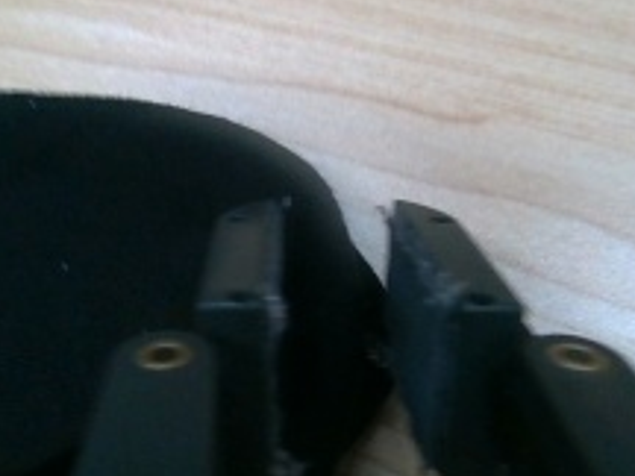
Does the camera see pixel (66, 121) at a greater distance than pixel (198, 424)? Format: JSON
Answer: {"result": true}
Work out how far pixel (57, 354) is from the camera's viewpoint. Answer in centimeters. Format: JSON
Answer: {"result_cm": 10.1}
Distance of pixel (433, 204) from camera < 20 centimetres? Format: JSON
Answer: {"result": true}
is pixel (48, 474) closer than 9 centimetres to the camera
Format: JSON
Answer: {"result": true}
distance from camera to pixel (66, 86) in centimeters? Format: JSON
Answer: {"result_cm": 14.6}
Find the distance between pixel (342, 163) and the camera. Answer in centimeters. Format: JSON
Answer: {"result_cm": 13.3}
